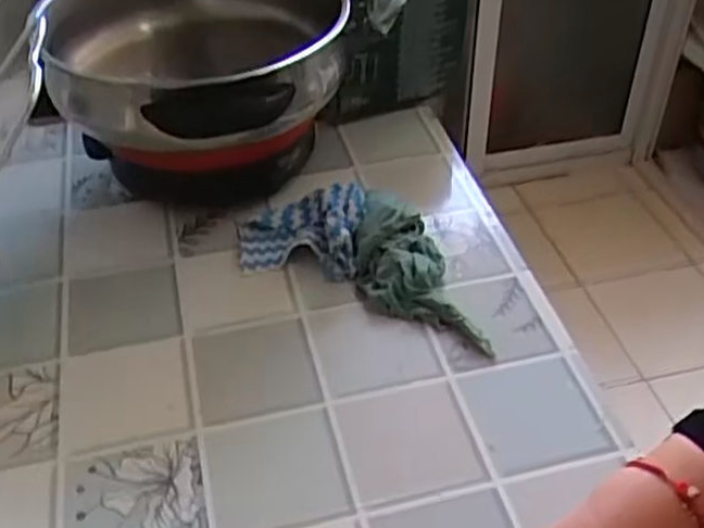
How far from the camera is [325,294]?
2.343 feet

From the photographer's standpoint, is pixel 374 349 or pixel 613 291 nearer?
pixel 374 349

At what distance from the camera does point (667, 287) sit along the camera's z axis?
6.320ft

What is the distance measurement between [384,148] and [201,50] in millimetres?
259

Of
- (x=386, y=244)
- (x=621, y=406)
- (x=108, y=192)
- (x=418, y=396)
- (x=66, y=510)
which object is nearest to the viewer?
(x=66, y=510)

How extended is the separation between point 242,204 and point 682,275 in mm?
1432

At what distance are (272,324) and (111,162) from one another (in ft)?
0.854

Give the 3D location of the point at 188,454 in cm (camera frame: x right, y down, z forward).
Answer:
(-12.1, 14.1, 58.7)

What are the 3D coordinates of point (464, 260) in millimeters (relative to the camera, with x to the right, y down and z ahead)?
(106, -4, 741)

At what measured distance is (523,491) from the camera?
1.841ft

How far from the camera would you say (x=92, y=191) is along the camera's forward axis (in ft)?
2.760

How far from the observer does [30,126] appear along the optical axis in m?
0.929

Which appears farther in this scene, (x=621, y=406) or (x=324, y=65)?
(x=621, y=406)

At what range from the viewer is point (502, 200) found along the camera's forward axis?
2.283 m

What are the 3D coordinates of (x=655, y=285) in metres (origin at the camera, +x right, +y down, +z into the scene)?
(0.755, 0.053, 1.944)

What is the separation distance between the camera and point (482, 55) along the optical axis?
6.539 ft

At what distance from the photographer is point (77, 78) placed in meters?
0.678

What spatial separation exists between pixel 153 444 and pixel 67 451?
0.064 m

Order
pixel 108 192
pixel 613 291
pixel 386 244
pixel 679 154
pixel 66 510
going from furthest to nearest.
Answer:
pixel 679 154, pixel 613 291, pixel 108 192, pixel 386 244, pixel 66 510

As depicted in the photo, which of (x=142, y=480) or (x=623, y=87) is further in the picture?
(x=623, y=87)

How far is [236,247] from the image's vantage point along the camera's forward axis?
29.95 inches

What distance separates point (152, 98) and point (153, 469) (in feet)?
0.979

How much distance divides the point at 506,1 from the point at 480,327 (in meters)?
1.528
